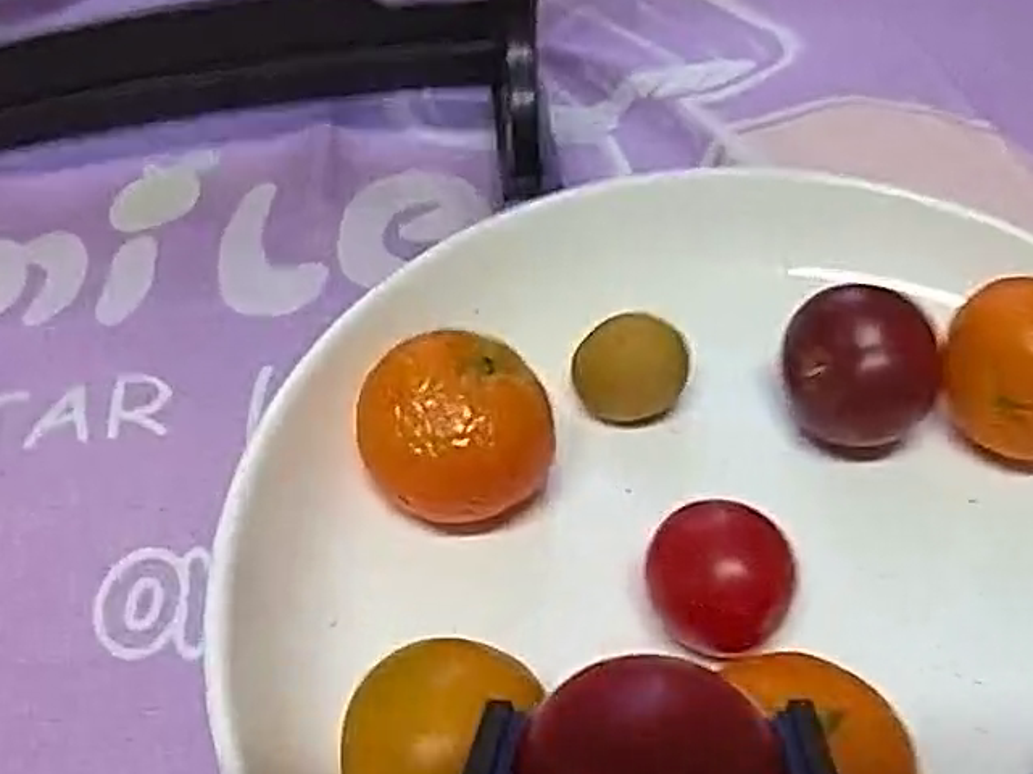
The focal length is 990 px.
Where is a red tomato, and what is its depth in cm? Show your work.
Location: (717, 566)
Edge pixels: (645, 578), (795, 578)
Size in pixels = 795 - 645 = 150 px
Real size ≈ 2.9 cm
Depth = focal length · real size / size in pixels = 990 · 2.9 / 150 = 19.1 cm
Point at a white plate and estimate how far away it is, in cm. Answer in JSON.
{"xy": [950, 573], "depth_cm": 22.4}
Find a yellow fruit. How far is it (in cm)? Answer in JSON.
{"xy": [413, 719], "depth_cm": 15.3}
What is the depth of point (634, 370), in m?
0.23
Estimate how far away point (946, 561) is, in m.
0.23
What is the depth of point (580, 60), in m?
0.35
